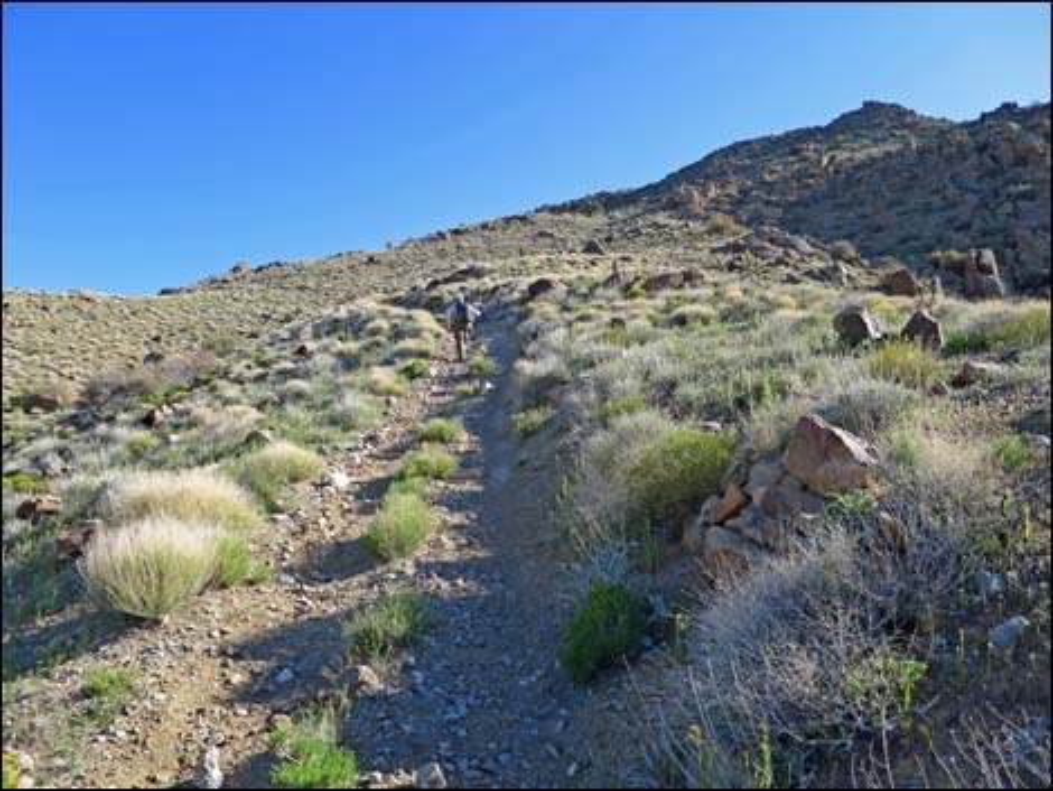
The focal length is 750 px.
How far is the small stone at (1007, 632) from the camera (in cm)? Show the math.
Opposite edges: (994, 646), (1024, 616)
Physical size ≈ 18.9 cm
Size in the image = √((1024 − 994)² + (646 − 616)²) = 42 px
Distance = focal length × physical size ÷ size in the image = 750 × 18.9 ÷ 42 = 337.5 cm
